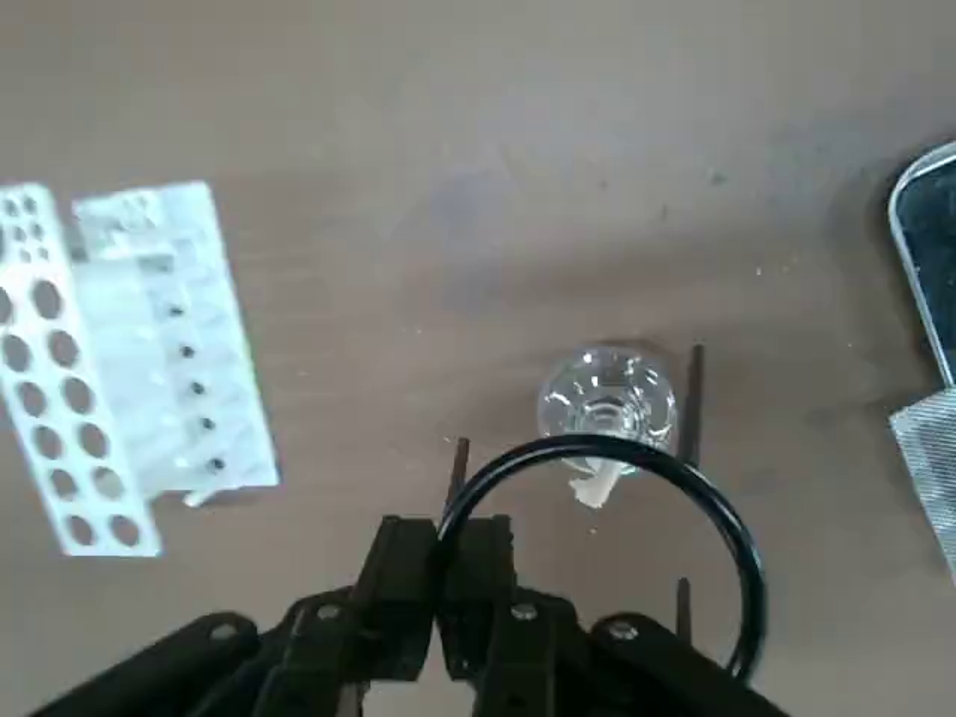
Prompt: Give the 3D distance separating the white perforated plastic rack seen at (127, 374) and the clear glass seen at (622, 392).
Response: 0.313 metres

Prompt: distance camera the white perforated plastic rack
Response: 0.363 metres

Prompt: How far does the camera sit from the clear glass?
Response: 0.368 metres

